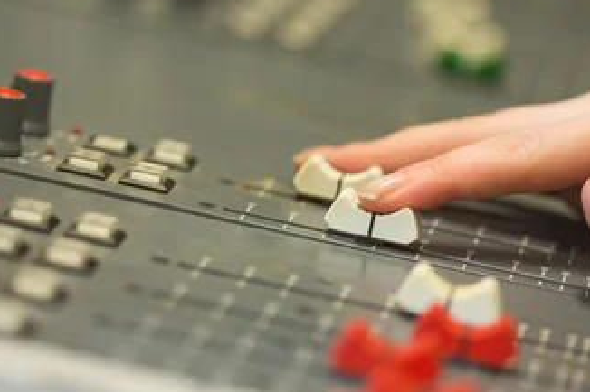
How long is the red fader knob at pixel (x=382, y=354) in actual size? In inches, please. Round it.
That's around 1 inch.
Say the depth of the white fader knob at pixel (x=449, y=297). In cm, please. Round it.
The camera is 56 centimetres from the white fader knob at pixel (x=449, y=297).
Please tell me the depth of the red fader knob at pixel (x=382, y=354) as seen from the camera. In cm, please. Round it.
About 53 centimetres from the camera.
